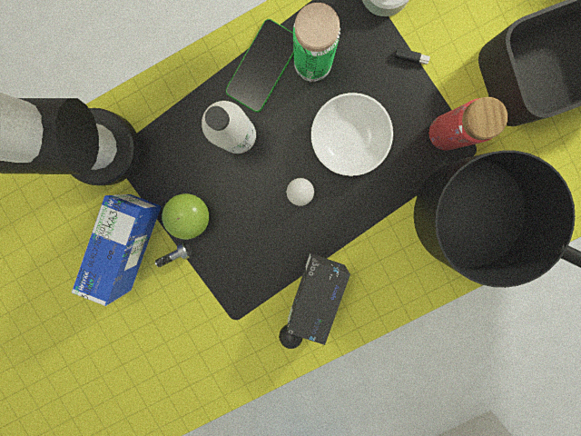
In this image, the depth of the point at (546, 431) is roughly 1.52m.
Of the box at (318, 299) and the jar at (315, 41), the more distant from the viewpoint is the box.
The range from the camera to the point at (49, 117) is 0.45m.
Measured from the camera, the bowl at (351, 133) is 0.65m away.
